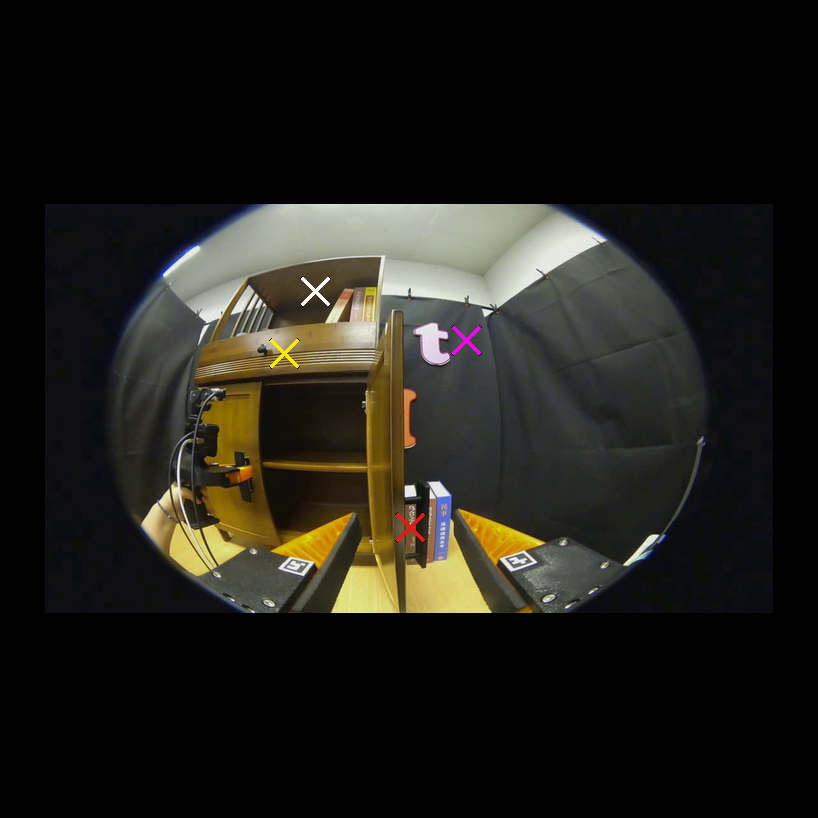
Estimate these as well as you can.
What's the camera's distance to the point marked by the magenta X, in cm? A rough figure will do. 108 centimetres
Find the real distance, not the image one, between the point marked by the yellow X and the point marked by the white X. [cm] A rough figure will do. 58 centimetres
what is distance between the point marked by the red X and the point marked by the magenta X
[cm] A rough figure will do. 107 centimetres
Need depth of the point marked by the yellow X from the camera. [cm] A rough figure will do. 41 centimetres
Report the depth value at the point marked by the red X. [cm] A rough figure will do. 46 centimetres
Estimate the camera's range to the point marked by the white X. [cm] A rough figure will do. 72 centimetres
